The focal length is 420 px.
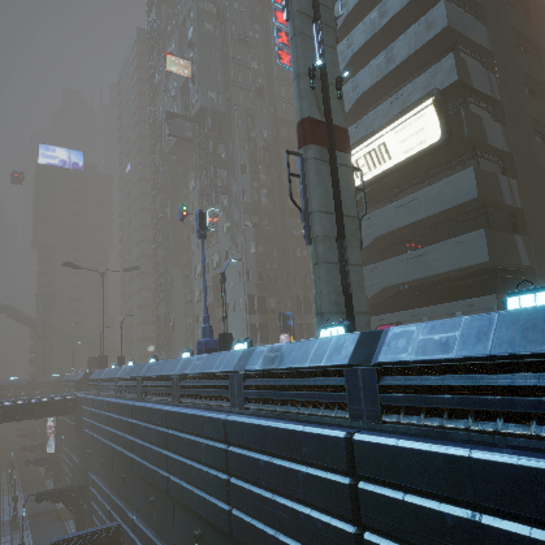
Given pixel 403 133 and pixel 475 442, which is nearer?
pixel 475 442

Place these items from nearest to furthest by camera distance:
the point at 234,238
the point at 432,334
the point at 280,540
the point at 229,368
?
the point at 432,334 → the point at 280,540 → the point at 229,368 → the point at 234,238

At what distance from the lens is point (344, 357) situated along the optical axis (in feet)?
32.3

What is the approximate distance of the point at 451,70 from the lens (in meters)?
20.4

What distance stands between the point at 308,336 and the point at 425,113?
2976cm

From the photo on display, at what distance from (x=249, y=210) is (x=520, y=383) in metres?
40.5

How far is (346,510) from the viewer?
8.60 metres

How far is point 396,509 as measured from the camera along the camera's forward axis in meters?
7.52

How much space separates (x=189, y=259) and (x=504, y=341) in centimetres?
5180

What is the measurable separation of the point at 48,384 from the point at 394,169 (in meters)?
67.7

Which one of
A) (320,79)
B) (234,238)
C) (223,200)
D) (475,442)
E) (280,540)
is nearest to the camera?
(475,442)

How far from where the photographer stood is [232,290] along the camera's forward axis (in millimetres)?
44966

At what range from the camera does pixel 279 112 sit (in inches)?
2014

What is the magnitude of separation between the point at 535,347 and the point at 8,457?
95.6 meters

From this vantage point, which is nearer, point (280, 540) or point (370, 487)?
point (370, 487)

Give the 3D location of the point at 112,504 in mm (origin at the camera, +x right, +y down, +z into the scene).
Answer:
(-10155, 14753, 26245)

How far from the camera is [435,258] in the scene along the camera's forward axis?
20583 millimetres

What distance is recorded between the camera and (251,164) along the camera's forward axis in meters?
47.0

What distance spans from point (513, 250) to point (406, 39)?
12.8 m

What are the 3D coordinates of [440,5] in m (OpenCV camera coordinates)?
(8.47, -13.40, 21.22)

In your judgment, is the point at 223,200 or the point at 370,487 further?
the point at 223,200

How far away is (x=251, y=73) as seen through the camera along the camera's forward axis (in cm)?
4981

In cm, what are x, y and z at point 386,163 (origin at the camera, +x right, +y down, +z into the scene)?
(640, -606, 2326)
